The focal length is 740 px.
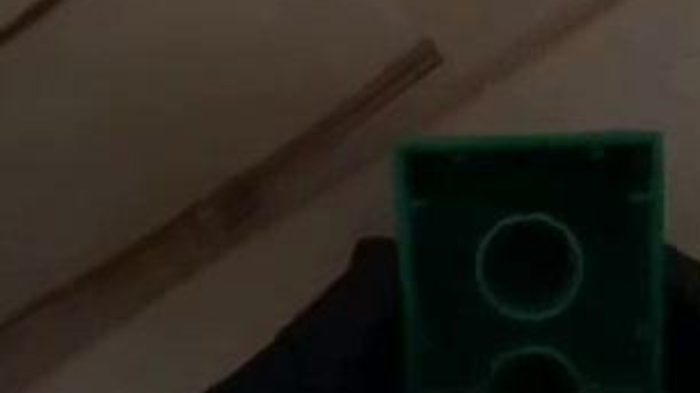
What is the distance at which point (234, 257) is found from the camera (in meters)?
0.114

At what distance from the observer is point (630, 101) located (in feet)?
0.333

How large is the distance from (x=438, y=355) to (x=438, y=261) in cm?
1.1

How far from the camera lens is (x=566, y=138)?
3.34 inches

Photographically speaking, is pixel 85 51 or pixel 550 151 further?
pixel 85 51

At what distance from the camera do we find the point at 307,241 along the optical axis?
112 mm

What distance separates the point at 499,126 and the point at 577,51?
0.016m

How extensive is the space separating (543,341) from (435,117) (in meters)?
0.036

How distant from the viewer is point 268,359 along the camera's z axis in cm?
7.2

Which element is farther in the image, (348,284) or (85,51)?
(85,51)

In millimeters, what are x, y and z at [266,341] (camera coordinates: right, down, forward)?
(-12, 21, 114)

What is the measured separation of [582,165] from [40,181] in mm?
80

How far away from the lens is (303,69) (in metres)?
0.110

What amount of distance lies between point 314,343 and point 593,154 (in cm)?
3.9

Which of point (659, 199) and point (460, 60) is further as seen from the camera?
point (460, 60)

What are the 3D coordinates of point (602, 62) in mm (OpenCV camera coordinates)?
(36, -19, 102)

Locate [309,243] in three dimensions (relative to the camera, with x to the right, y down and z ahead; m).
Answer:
(-0.005, 0.007, 0.112)

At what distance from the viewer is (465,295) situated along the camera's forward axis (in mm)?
89

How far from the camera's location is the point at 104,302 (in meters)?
0.118

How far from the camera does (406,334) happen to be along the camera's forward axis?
8.5cm

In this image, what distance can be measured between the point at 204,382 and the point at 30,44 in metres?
0.057
